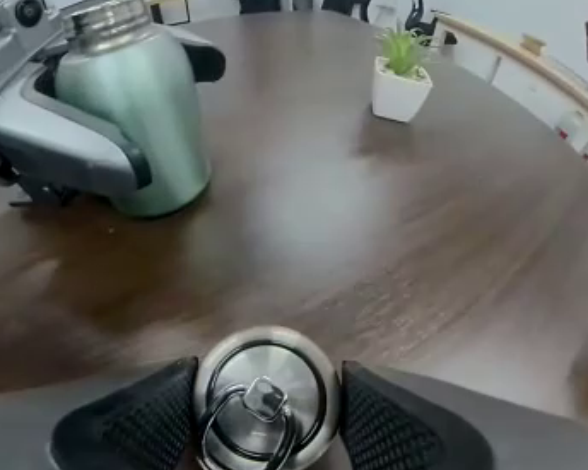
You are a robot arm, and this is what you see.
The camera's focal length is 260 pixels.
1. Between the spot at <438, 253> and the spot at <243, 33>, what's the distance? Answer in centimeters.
Straight-line distance, the spot at <438, 253> to the spot at <243, 33>: 53.0 centimeters.
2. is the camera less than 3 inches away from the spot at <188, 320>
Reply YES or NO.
NO
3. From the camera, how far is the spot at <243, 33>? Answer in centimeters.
Looking through the camera, the spot at <243, 33> is about 43.3 centimeters away.
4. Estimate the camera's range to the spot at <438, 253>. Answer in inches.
Measured from the camera, the spot at <438, 253> is 6.5 inches away.
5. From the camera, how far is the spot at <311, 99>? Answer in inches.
From the lens, the spot at <311, 99> is about 10.6 inches away.
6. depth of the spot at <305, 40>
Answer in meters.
The distance between the lens and the spot at <305, 40> is 0.416 meters.
